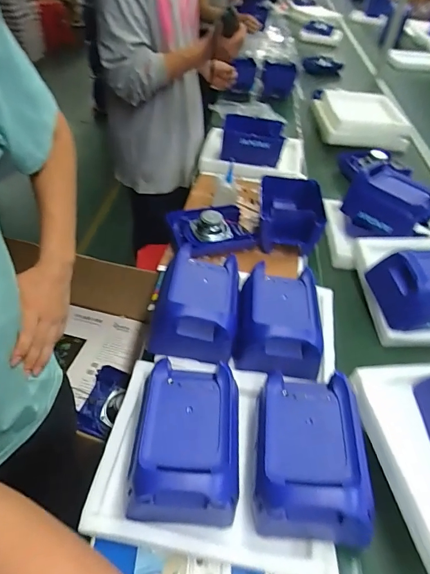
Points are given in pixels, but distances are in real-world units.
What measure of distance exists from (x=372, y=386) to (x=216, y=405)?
0.268 m

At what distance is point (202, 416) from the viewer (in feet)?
1.950

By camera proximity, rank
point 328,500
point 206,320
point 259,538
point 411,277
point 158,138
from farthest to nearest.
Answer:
1. point 158,138
2. point 411,277
3. point 206,320
4. point 259,538
5. point 328,500

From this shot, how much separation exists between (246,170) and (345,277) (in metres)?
0.540

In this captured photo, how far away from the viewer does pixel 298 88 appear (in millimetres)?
2037

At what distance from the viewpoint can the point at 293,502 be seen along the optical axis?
18.98 inches

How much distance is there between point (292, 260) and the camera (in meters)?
1.055

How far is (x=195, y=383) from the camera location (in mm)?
632

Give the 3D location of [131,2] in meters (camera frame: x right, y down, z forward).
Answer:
(-0.202, -0.687, 0.927)

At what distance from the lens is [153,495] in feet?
1.649

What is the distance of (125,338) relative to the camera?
114.7cm

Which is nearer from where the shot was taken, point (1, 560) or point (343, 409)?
point (1, 560)

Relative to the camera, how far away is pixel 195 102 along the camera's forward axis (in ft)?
3.650

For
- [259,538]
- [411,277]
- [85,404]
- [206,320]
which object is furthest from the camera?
[85,404]

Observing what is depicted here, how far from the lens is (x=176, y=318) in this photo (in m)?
0.696

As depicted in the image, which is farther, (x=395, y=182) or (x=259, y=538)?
(x=395, y=182)

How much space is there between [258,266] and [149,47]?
2.183 ft

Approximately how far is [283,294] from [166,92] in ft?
2.425

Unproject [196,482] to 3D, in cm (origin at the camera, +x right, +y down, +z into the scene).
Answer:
(-2.4, 25.5, 50.2)

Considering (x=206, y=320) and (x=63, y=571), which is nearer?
(x=63, y=571)

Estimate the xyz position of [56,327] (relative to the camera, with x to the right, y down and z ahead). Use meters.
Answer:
(-0.258, 0.066, 0.622)

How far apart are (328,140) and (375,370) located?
121.3cm

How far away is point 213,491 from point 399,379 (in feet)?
1.244
